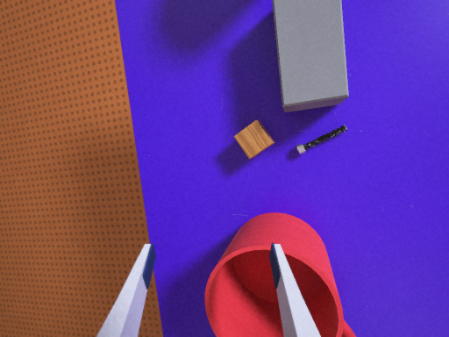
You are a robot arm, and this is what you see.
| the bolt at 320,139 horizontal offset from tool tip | 3.5in to the right. |
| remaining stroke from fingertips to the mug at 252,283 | 2.0in. |
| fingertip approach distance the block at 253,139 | 4.0in. |
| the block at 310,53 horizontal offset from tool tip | 2.6in to the right. |
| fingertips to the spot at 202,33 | 7.8in. |
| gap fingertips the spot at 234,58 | 6.8in. |
